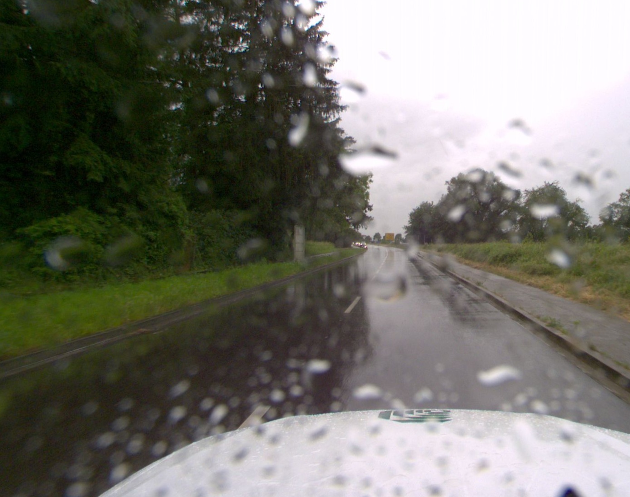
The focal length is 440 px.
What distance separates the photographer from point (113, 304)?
937 centimetres

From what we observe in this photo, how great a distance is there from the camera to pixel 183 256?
2113 cm

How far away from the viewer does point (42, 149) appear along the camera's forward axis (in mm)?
18786

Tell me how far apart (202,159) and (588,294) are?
23.0 m

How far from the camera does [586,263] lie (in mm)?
13029

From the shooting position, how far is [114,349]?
8.99 metres

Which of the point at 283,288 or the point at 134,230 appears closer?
the point at 134,230

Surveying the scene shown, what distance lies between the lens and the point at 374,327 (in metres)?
7.94

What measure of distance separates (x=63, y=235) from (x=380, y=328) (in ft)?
34.5

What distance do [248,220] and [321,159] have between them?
7829 mm

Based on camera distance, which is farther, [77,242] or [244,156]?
[244,156]

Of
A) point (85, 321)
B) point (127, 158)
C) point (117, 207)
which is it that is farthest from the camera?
point (127, 158)

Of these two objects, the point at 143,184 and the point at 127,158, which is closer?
the point at 143,184

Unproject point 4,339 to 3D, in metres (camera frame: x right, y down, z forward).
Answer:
(-3.75, 1.12, 6.52)

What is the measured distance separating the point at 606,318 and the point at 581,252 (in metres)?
9.97

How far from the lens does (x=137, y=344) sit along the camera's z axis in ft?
31.6

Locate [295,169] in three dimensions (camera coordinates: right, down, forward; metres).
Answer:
(-0.98, -5.06, 29.51)

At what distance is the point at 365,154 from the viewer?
4418 cm

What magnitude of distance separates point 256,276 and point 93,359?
29.2ft

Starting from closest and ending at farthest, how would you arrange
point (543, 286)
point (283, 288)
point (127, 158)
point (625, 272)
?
point (625, 272) < point (543, 286) < point (127, 158) < point (283, 288)

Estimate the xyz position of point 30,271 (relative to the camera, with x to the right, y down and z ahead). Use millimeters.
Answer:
(-7306, 588, 13714)

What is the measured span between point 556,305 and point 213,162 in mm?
23373

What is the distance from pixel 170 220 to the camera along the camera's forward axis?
1864 cm
